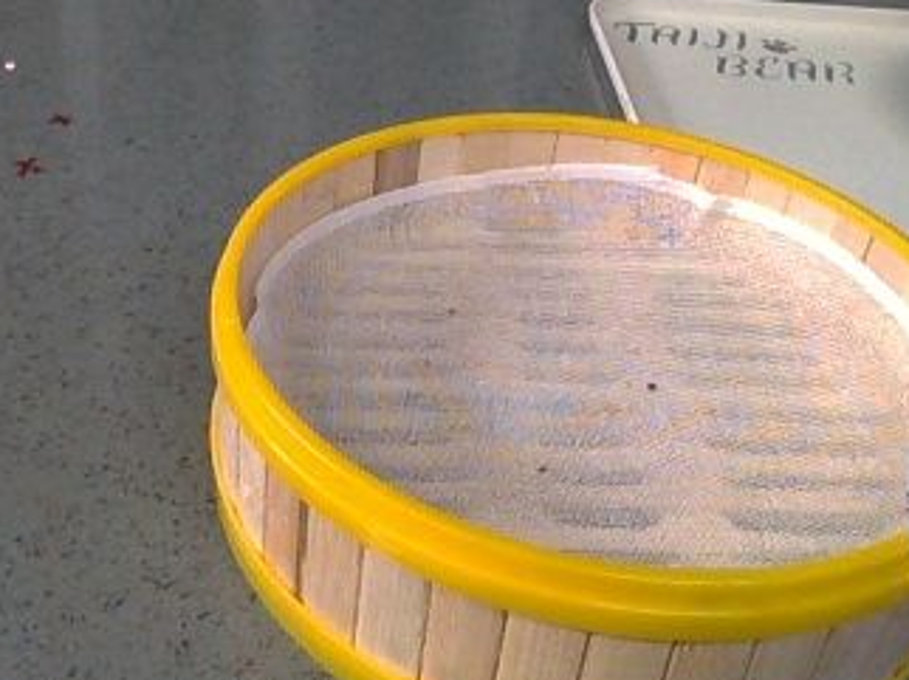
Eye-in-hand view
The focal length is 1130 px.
- tool tip to the bamboo steamer along axis: 90 mm
- fingertip line-up move for the bamboo steamer: Right by 39 mm, then down by 133 mm
